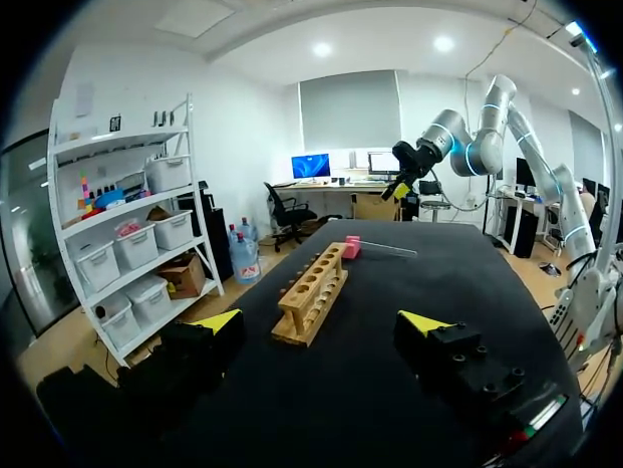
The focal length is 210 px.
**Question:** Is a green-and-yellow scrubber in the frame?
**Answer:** no

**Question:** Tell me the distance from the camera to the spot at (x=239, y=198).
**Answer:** approx. 2.56 metres

